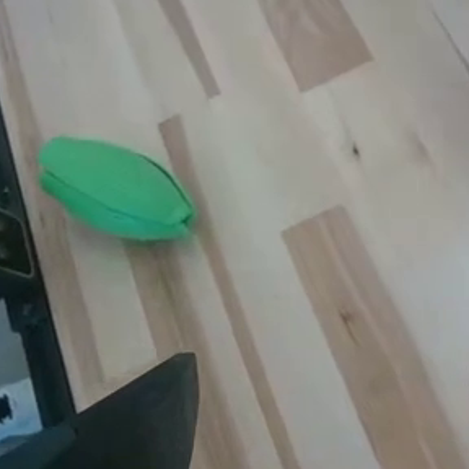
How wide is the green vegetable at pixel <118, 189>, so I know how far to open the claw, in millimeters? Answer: 47 mm
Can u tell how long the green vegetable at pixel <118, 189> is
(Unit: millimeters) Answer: 88 mm
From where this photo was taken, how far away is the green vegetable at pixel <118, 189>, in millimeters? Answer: 276 mm
